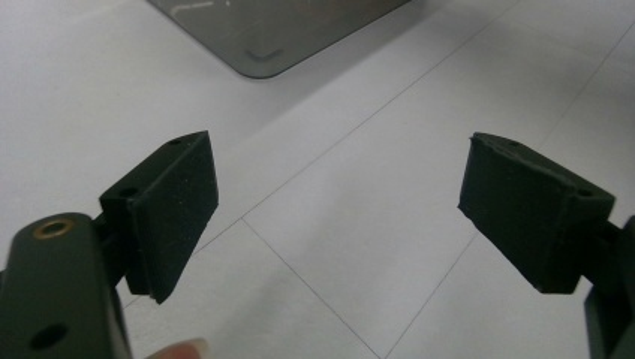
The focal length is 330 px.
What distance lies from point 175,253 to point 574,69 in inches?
12.81

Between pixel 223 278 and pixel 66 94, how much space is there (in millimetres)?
163

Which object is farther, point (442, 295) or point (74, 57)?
point (74, 57)

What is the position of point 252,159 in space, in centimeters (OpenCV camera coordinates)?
(-3.8, -1.2, 18.9)

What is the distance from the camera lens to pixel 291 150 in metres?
0.194

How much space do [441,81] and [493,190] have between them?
176 mm

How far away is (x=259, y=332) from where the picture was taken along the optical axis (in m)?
0.138

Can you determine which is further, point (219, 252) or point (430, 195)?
point (430, 195)

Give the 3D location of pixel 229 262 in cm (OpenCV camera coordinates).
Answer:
(-4.2, 3.9, 15.4)

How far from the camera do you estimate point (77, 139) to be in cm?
18.7

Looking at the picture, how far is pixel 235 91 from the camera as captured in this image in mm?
218

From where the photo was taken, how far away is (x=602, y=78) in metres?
0.261

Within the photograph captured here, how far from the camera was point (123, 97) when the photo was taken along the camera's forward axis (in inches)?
8.17

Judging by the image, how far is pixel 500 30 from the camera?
0.943 ft

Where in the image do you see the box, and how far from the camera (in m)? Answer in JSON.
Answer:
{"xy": [277, 29], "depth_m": 0.256}

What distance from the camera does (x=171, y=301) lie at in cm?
14.3

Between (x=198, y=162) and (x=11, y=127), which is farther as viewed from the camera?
(x=11, y=127)

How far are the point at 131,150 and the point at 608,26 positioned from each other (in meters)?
0.421
